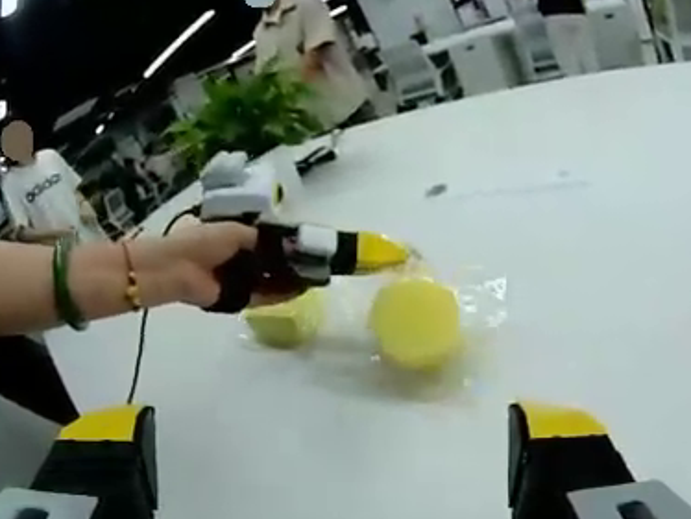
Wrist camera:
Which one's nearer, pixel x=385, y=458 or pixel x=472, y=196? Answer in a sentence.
It looks like pixel x=385, y=458 is nearer.
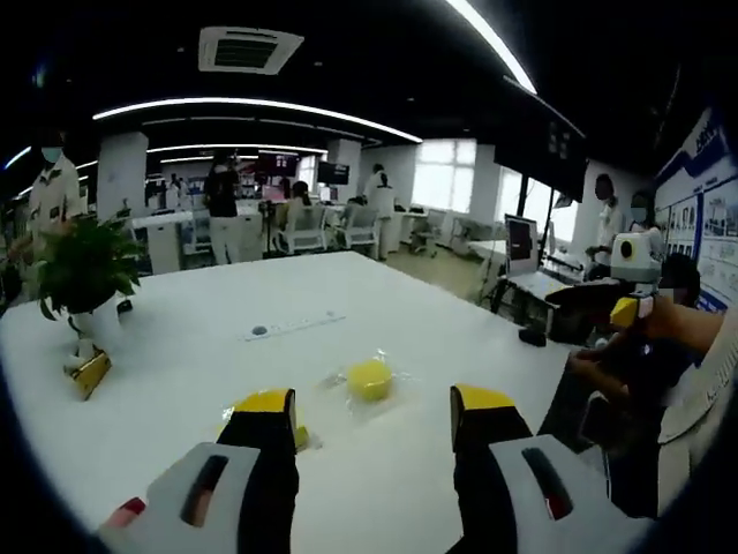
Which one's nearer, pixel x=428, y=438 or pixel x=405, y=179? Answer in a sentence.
It looks like pixel x=428, y=438 is nearer.
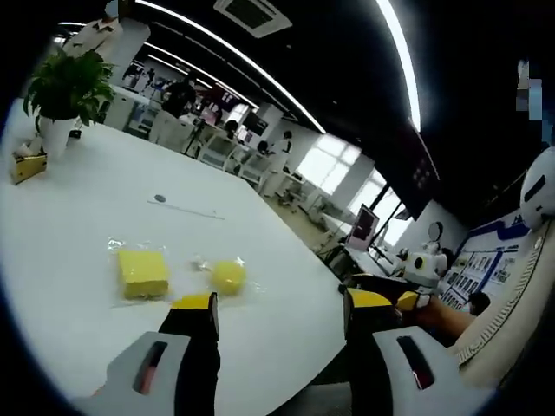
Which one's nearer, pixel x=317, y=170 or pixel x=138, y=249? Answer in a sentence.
It looks like pixel x=138, y=249 is nearer.
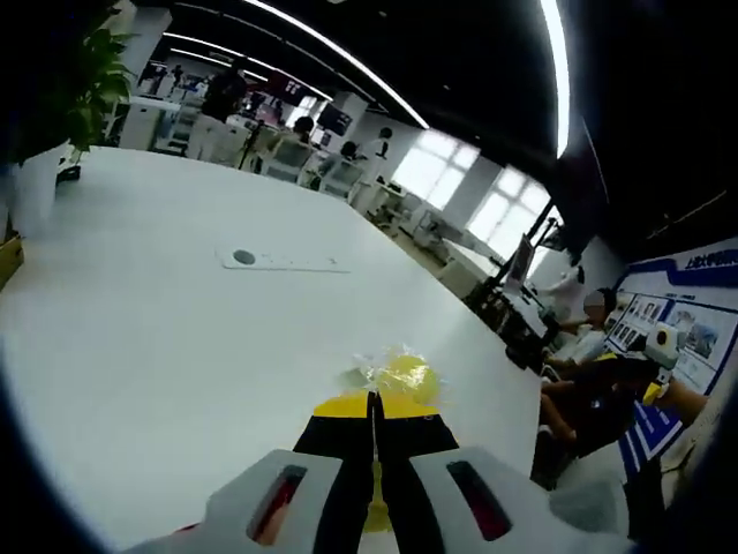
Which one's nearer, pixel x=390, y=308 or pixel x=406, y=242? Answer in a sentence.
It looks like pixel x=390, y=308 is nearer.
